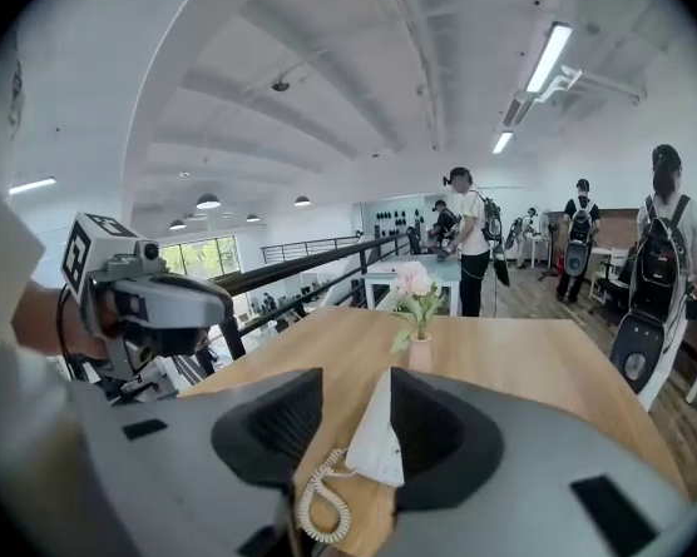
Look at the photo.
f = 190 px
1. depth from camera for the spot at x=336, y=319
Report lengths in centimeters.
87.3
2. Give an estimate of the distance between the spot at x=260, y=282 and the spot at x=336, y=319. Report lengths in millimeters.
398
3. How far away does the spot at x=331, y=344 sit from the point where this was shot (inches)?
26.4
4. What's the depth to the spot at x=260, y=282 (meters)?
0.842
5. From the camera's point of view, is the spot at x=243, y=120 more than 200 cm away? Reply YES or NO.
YES.
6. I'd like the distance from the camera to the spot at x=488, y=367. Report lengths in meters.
0.418
